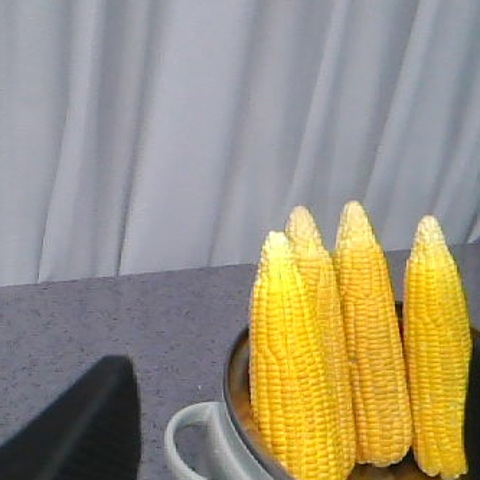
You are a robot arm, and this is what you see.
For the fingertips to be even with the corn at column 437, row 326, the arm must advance 32.6cm.
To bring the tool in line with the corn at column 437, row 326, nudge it right.
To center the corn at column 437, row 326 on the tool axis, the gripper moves 10.0cm to the right and 17.7cm down.
